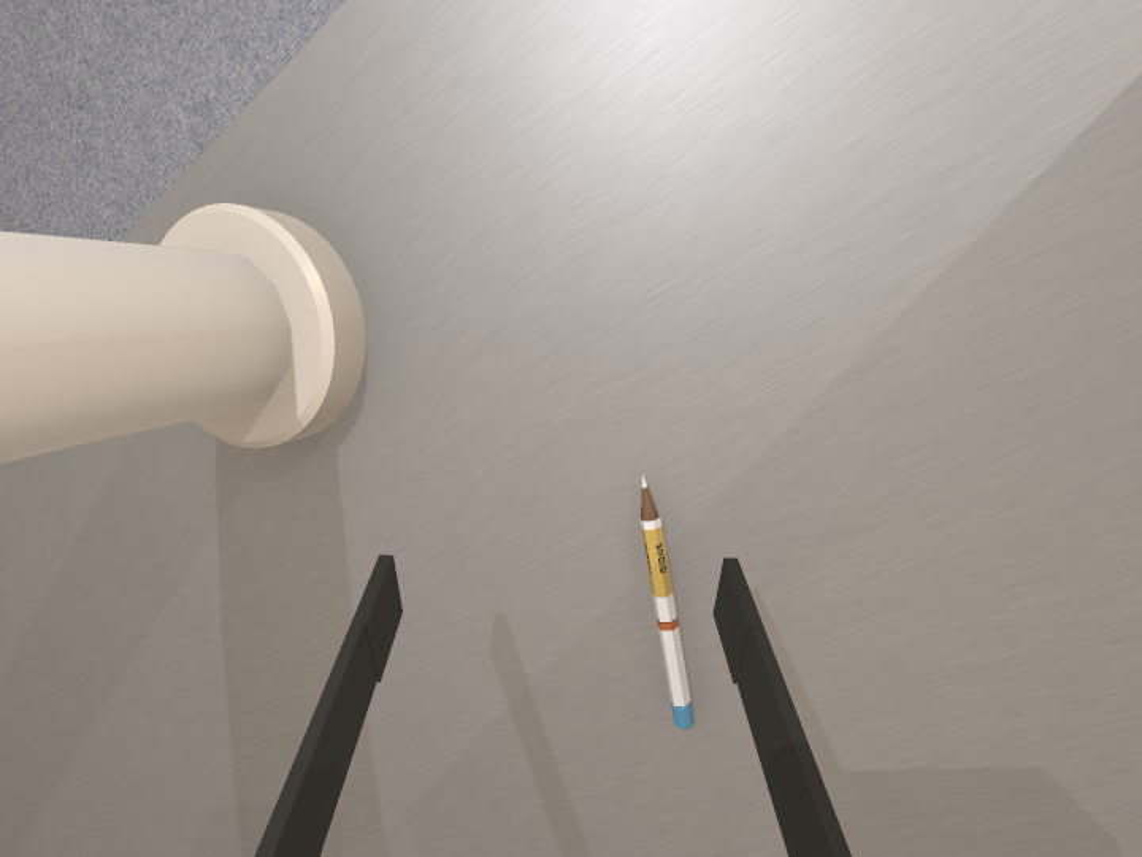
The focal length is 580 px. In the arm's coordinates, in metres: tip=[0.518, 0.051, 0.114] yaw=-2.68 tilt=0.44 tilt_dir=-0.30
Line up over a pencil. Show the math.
Pencil: pixel (665, 610)
Where the gripper would land: (598, 531)
Error right in the picture ≈ 0.026 m
Error up in the picture ≈ -0.022 m
Picture right, in the arm's axes = (cos(yaw), sin(yaw)) = (cos(-2.68), sin(-2.68)) = (-0.895, -0.445)
Picture up, in the arm's axes = (-sin(yaw), cos(yaw)) = (0.445, -0.895)
Move = error right × picture right + error up × picture up = 0.026 × (-0.895, -0.445) + (-0.022) × (0.445, -0.895) = (-0.033, 0.008) m
Target = tip + move = (0.518, 0.051) + (-0.033, 0.008) = (0.485, 0.059) m
Length of the move = √((-0.033)² + 0.008²) = 0.034 m
Lined up to begin with (within 0.02 m)? 0.034 ≥ 0.02, so no
